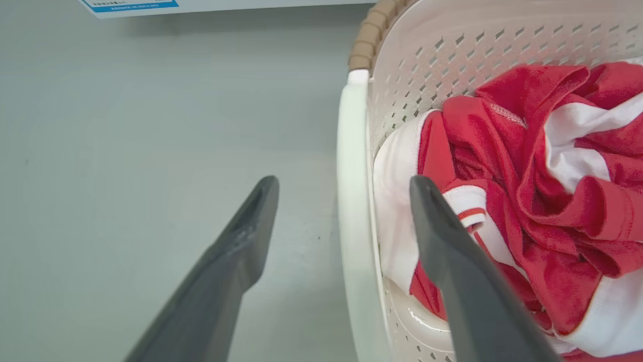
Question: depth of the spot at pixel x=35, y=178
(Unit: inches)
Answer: 11.9 inches.

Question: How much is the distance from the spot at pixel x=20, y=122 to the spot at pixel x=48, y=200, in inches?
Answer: 3.2 inches.

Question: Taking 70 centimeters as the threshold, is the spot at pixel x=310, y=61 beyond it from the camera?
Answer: No.

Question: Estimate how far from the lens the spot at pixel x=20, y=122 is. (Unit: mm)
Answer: 310 millimeters.

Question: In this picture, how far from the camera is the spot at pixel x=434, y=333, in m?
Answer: 0.219 meters.

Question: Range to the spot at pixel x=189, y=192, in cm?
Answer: 29.6 centimeters.

